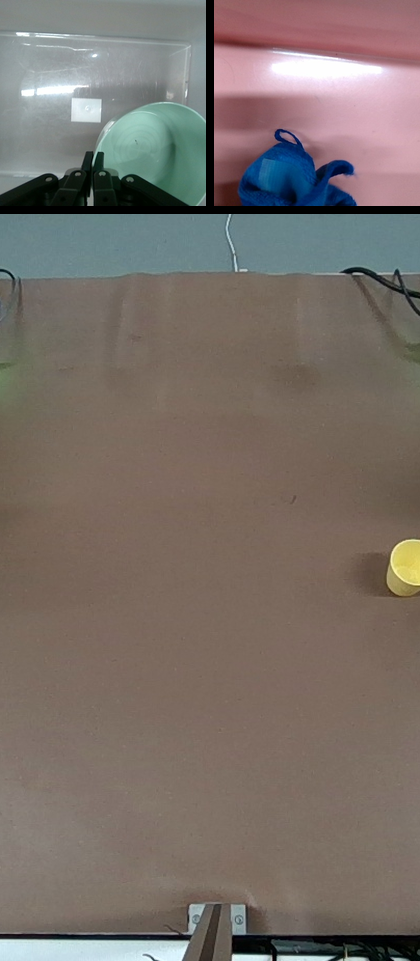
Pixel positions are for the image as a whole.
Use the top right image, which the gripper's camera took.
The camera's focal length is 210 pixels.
**gap between jaw tips and the wad at pixel (291, 180)? (in centimeters) Tell me briefly.**
The distance separating the wad at pixel (291, 180) from the fingertips is 4.3 centimeters.

